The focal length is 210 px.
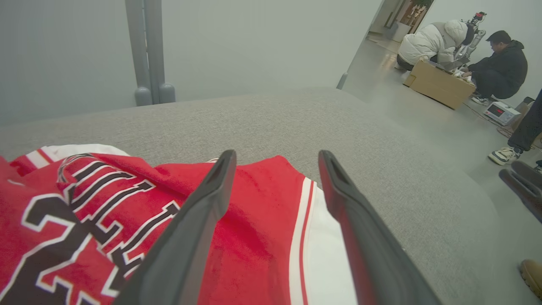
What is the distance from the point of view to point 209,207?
0.074m

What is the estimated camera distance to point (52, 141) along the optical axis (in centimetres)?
22.0

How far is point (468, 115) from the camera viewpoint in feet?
6.881

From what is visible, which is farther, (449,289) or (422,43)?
(422,43)

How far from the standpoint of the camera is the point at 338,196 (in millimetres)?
79

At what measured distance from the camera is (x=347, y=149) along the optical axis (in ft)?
1.143

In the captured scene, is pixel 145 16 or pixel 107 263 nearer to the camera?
pixel 107 263

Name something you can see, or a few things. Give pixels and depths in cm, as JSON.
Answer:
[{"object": "cardboard box", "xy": [438, 85], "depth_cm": 201.4}, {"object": "garment", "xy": [105, 203], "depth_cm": 14.5}]

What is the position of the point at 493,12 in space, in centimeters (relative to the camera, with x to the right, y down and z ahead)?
(284.6, -170.6, 241.3)

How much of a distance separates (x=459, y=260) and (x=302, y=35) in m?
0.791

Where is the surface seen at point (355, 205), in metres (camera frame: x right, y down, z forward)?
(0.031, 0.021, 0.073)

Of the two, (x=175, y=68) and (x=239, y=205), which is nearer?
(x=239, y=205)

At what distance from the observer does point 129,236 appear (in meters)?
0.140

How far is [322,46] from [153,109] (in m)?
0.797

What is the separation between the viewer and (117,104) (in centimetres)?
54.7

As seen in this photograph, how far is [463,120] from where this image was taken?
76.57 inches

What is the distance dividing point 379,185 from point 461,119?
7.855ft

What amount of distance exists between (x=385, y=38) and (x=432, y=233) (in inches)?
198.09
